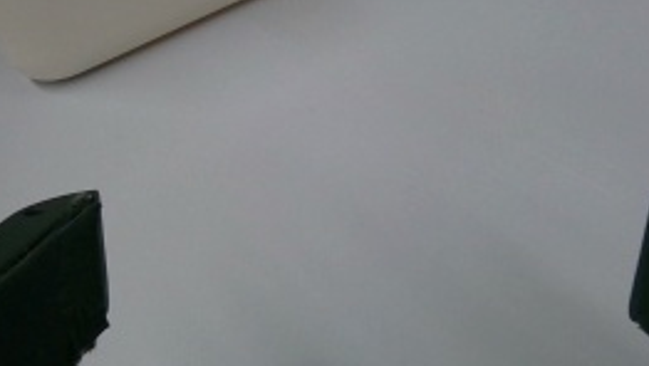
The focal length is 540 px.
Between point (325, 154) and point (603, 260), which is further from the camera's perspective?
point (325, 154)

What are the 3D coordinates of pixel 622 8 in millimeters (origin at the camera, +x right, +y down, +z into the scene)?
(166, -97, 299)

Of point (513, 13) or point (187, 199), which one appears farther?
point (513, 13)

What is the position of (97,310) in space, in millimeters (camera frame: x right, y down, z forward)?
(-35, 20, 83)

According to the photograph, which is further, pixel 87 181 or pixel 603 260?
pixel 87 181

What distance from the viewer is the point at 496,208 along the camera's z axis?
21.5 cm

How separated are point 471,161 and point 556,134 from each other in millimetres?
40

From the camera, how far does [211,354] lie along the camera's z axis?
19.1 cm

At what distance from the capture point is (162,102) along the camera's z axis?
11.90 inches

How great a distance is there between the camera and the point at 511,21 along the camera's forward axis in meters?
0.306

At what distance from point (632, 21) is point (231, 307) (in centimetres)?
25.6

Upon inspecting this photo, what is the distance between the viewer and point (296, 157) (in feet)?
0.833

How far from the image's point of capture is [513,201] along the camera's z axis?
8.49 inches

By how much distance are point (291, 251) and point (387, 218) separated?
41mm

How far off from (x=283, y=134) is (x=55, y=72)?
0.509ft

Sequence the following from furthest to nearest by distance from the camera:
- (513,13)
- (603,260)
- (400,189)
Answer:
(513,13), (400,189), (603,260)

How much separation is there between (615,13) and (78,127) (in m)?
0.306

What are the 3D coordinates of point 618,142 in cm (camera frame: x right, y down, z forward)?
(12.4, -1.7, 22.9)

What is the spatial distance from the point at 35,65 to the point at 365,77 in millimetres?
193

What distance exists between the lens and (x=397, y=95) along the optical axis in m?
0.275

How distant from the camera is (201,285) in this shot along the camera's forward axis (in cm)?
21.2

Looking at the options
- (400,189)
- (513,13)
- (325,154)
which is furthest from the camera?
(513,13)

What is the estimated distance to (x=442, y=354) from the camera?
7.00 inches
